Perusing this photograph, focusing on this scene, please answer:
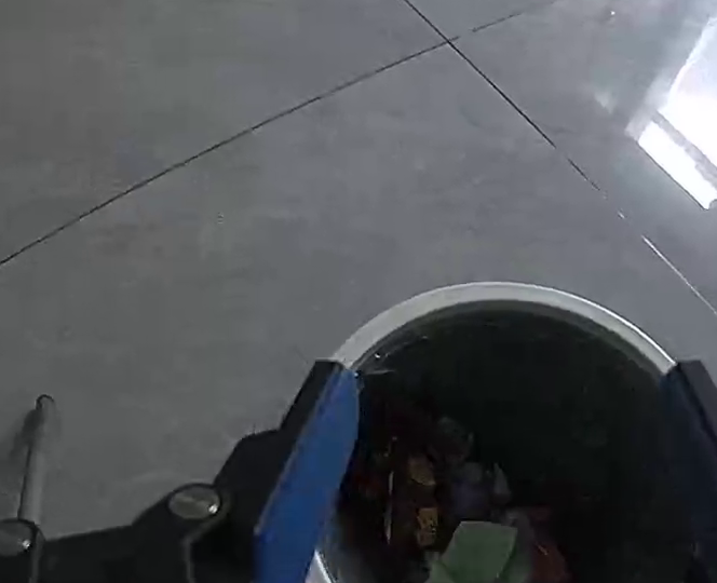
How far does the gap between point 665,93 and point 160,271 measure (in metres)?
0.707

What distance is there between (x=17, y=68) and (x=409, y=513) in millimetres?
751

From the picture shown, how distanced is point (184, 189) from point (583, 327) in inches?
19.28

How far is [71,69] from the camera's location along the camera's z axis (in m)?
0.796

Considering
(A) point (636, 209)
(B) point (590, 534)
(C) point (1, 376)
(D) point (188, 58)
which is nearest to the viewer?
(B) point (590, 534)

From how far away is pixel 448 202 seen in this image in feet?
2.386

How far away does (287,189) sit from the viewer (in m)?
0.726

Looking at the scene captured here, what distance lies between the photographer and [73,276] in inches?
26.22

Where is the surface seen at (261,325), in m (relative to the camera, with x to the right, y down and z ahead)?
(-0.096, 0.034, 0.653)

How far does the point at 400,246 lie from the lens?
700 millimetres

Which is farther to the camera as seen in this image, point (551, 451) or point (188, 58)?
point (188, 58)

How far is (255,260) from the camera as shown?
68.6 cm

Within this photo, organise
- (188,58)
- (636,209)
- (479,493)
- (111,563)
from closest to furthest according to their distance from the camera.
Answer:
(111,563) < (479,493) < (636,209) < (188,58)

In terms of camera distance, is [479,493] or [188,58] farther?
[188,58]

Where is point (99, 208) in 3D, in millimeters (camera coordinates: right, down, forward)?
(-295, -82, 705)

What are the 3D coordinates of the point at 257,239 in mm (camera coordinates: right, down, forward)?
(-108, -53, 697)

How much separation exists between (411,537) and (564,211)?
1.400 ft

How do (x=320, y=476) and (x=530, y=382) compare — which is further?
(x=530, y=382)

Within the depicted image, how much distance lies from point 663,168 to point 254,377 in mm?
558

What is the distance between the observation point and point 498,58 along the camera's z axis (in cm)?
83.8

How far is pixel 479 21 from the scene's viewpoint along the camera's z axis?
0.872m

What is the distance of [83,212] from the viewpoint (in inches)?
27.59

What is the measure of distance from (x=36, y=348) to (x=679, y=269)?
0.713 metres
